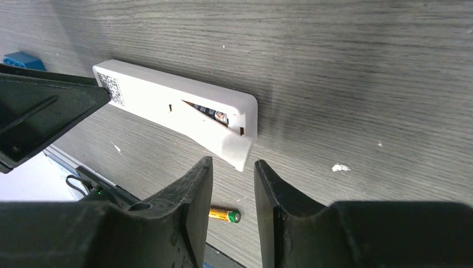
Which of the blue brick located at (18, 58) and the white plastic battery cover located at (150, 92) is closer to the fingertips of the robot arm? The nearer one: the white plastic battery cover.
